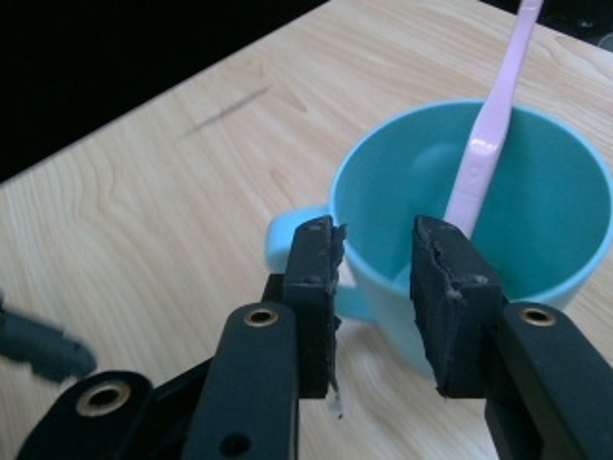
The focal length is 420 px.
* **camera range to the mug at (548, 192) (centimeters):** 15
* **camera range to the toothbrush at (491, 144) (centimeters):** 14
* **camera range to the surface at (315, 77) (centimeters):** 35
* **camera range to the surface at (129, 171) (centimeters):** 34
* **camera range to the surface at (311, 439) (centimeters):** 19
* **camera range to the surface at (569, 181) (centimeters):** 14
